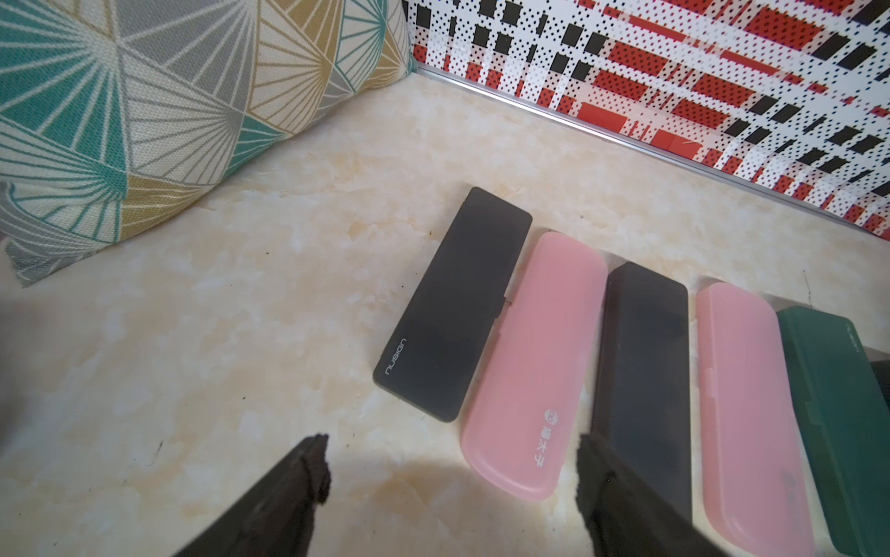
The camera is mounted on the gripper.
Give the end-effector-frame move to the cushion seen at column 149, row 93, all three parts. Give it in meters.
To get to the cushion: 0.175 metres to the left, 0.094 metres up and 0.146 metres forward.
From the wrist camera view, how far is the black case seen at column 431, row 354 from the fingertips? Give it in meters.
0.141 metres away.
